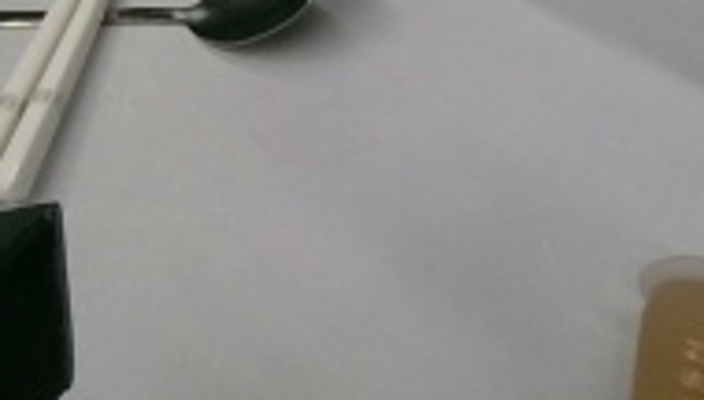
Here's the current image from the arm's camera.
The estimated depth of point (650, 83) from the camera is 7.7 inches.
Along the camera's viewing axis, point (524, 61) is 8.1 inches out.
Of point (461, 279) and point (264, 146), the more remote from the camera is point (264, 146).
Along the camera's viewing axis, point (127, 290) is 6.9 inches out.
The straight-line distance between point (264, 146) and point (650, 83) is 3.8 inches.
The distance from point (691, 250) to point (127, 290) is 4.7 inches.
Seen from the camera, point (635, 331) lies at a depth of 6.0 inches.
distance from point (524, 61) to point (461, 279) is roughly 2.7 inches
